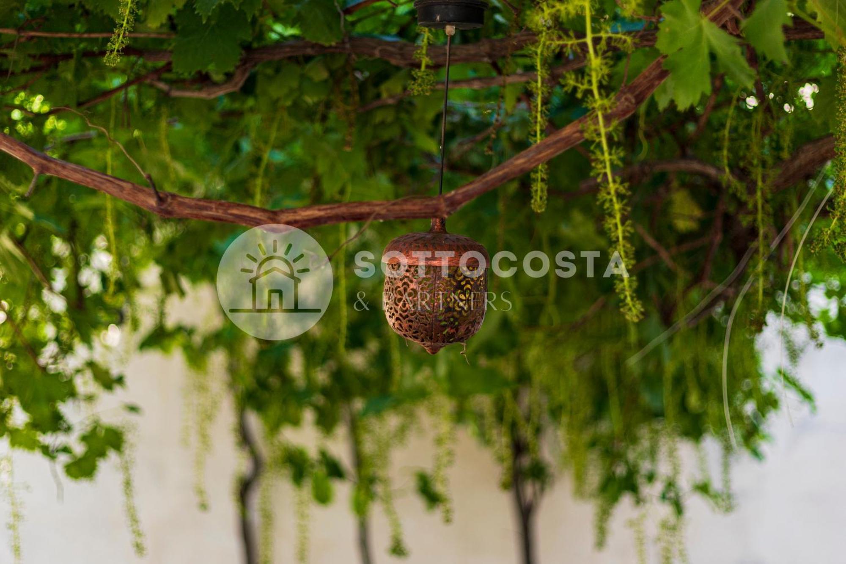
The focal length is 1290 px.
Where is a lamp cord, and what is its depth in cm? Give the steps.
Position in the image: (444, 117)
Edges: (439, 195), (449, 26)
Size in pixels = sqrt((449 - 439)**2 + (195 - 26)**2) = 169 px
Physical size ~ 23.1 cm
Depth = focal length * physical size / size in pixels = 1290 * 23.1 / 169 = 176.3 cm
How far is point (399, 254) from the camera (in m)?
1.740
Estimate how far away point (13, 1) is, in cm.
198.7
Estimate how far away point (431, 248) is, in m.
1.722
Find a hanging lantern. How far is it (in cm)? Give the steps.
Position in the image: (437, 257)
Edges: (432, 353), (450, 0)
Size in pixels = sqrt((450 - 432)**2 + (353 - 0)**2) = 353 px
Physical size ~ 47.7 cm
Depth = focal length * physical size / size in pixels = 1290 * 47.7 / 353 = 174.3 cm
